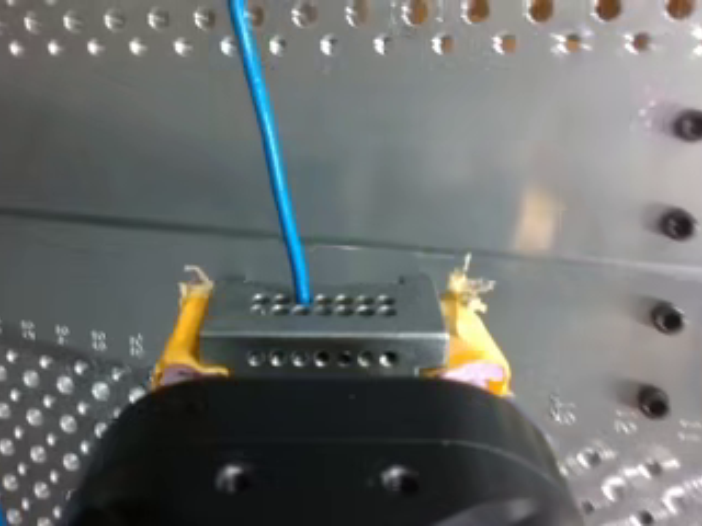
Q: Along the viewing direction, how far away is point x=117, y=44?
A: 0.261 metres
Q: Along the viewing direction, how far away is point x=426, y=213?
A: 0.238 metres
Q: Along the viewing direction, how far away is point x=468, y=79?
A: 0.225 metres
